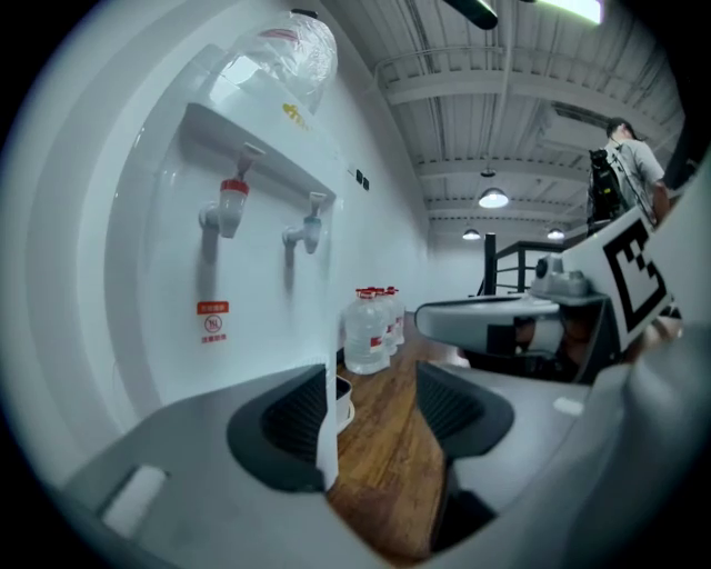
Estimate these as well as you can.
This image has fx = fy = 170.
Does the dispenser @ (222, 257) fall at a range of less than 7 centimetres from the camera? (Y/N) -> N.
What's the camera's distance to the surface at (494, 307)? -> That's 9 centimetres.
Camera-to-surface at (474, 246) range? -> 445 centimetres, roughly.
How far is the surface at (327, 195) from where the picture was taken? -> Around 26 centimetres.
